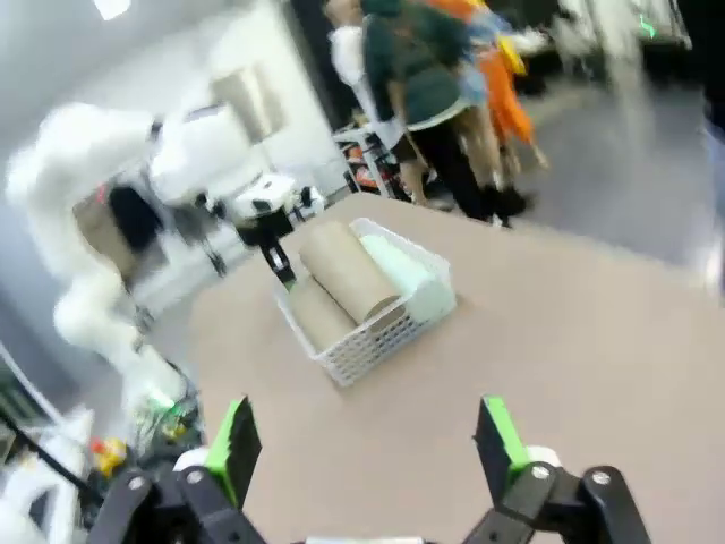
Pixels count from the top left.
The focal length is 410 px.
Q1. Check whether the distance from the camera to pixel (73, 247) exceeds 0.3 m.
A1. yes

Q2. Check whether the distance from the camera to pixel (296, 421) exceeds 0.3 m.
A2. yes

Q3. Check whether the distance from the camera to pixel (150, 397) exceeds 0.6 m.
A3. yes

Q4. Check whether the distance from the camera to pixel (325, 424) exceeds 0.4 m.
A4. yes

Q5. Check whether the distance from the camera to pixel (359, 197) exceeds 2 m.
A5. no

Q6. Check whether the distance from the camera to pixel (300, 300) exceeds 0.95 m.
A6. no

